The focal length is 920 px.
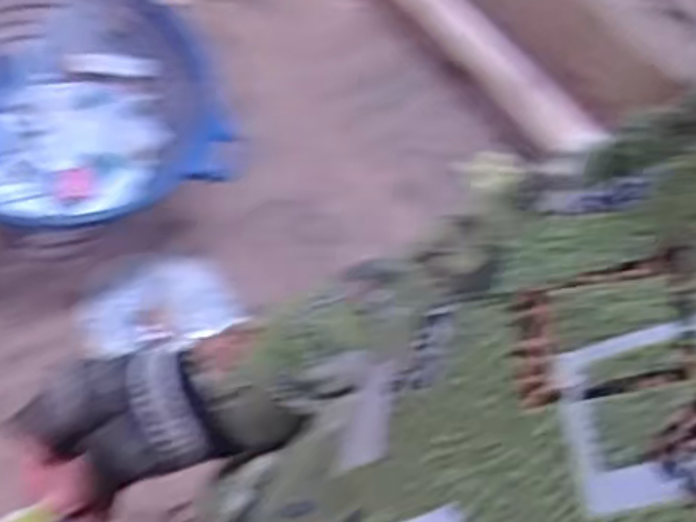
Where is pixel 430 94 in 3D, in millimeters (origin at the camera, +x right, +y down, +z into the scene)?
(69, -153, 883)

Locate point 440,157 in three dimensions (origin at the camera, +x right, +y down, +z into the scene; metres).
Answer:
(0.073, -0.092, 0.847)

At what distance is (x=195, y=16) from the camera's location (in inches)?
33.04

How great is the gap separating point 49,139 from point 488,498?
55.5 centimetres

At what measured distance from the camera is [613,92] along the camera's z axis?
2.964 feet

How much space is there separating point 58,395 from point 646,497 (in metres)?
0.308

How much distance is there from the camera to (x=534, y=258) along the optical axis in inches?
13.14

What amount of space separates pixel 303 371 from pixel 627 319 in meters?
0.206

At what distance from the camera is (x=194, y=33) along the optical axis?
2.665 ft

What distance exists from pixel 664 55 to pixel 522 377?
73.9cm

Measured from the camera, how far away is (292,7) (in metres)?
0.907

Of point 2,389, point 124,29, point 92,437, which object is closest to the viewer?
point 92,437

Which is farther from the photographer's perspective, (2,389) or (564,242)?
(2,389)

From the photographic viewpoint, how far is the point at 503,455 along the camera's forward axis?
29.3cm

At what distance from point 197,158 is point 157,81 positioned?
0.125m

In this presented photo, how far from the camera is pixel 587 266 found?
1.057 ft

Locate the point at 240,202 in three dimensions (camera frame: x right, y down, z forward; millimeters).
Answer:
(-90, -49, 775)

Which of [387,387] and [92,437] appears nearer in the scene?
[387,387]

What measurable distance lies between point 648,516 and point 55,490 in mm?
318

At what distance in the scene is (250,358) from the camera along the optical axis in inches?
18.45

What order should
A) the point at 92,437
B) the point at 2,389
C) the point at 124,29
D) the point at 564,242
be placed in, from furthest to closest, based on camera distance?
the point at 124,29, the point at 2,389, the point at 92,437, the point at 564,242

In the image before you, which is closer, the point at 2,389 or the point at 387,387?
the point at 387,387

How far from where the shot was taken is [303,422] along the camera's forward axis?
1.562 ft
